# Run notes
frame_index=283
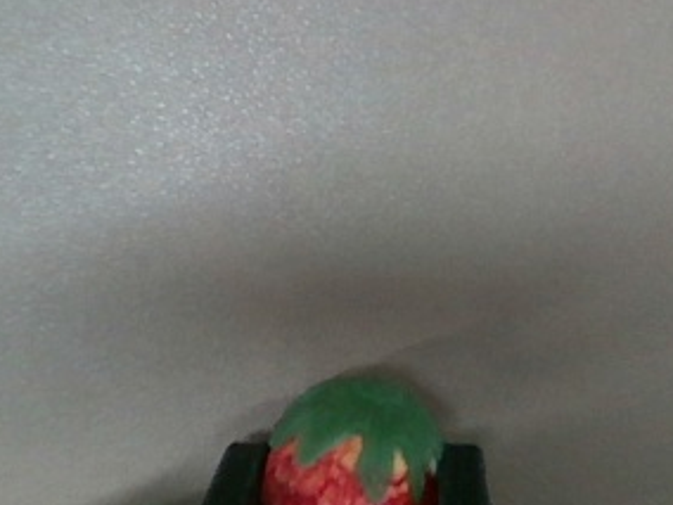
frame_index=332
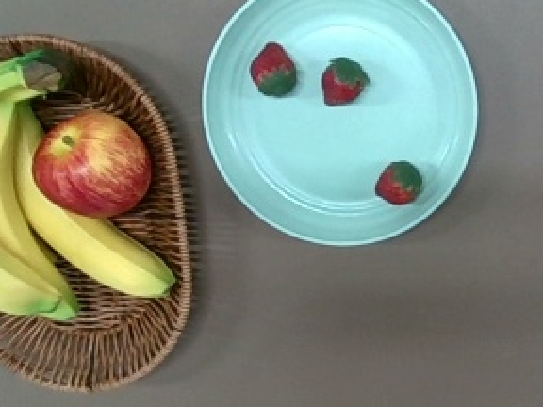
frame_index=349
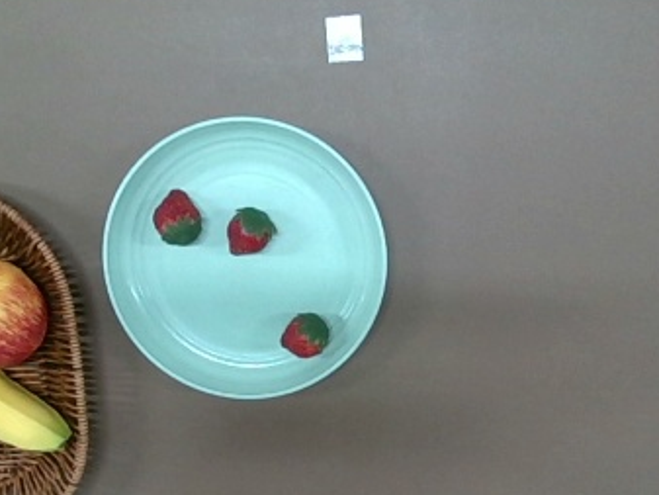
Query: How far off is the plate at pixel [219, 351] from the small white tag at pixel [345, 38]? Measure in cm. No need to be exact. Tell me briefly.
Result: Approximately 24 cm.
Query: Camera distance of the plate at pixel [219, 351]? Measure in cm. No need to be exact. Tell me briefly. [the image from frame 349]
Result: About 56 cm from the camera.
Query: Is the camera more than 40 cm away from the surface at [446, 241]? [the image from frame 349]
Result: Yes
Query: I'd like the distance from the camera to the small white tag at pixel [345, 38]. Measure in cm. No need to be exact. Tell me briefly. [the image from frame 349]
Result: It's 53 cm away.
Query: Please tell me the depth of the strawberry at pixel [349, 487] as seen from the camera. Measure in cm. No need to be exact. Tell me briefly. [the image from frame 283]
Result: Looks like 14 cm.
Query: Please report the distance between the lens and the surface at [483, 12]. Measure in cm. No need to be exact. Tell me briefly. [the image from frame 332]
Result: It's 50 cm away.
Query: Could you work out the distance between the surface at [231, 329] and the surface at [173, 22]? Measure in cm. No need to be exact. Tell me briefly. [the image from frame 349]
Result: Just about 22 cm.
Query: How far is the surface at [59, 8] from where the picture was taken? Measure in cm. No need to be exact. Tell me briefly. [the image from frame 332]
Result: I'd say 59 cm.
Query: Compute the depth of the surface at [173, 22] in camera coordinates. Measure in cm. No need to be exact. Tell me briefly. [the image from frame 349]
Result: It's roughly 54 cm from the lens.
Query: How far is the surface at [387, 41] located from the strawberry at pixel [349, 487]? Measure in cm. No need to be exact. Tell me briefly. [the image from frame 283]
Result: Best guess: 8 cm.
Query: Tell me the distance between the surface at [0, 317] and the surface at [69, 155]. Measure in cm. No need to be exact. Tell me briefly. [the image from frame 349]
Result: The distance is about 13 cm.
